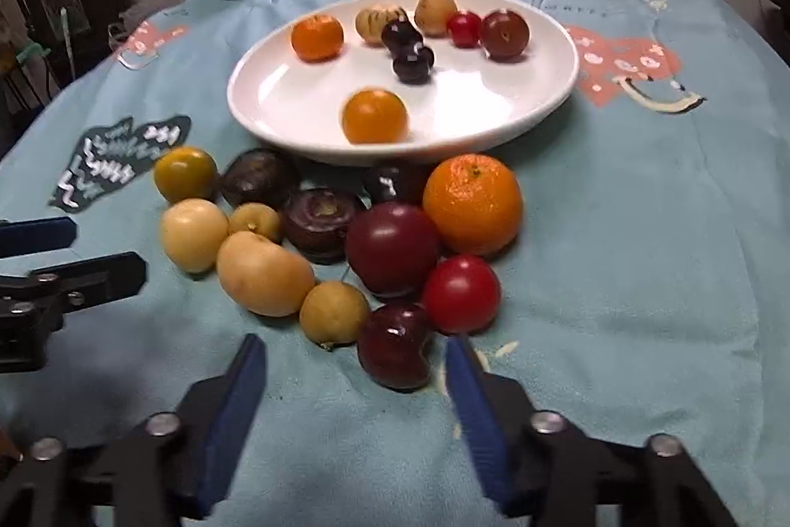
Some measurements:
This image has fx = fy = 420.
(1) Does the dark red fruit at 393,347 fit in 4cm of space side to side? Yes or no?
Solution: yes
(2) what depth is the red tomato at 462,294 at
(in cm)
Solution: 15.7cm
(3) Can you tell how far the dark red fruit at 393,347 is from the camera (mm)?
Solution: 149mm
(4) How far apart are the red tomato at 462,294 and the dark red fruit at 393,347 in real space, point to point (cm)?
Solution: 3.4cm
